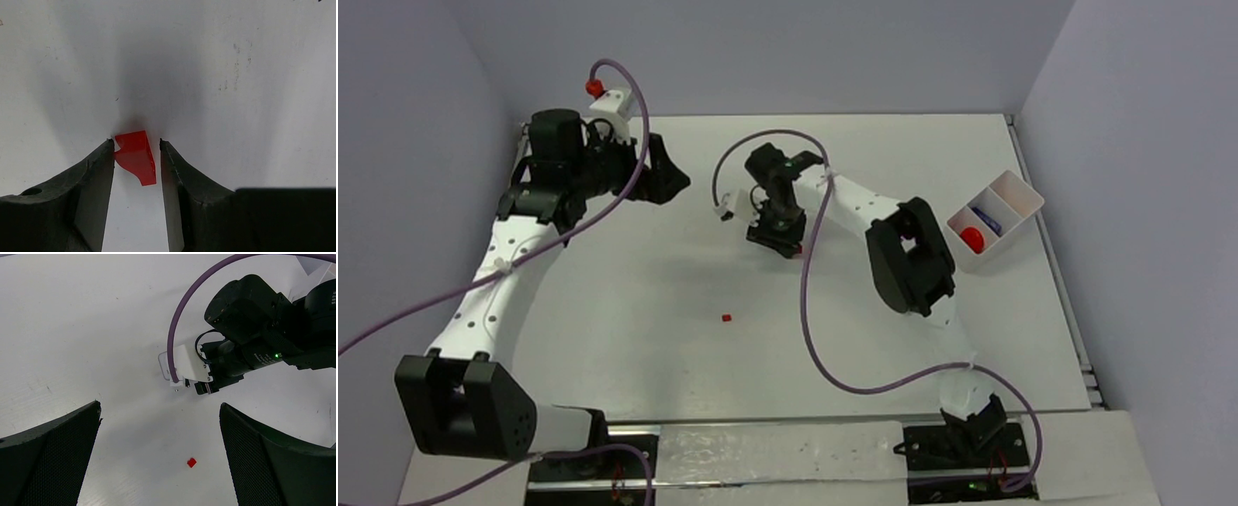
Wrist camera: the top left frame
1. Measured side to side, is the small red lego seen at (137, 157) larger than 2 in?
No
2. Estimate how far from the lens the small red lego seen at (137, 157) is. A rough figure will do.
6 in
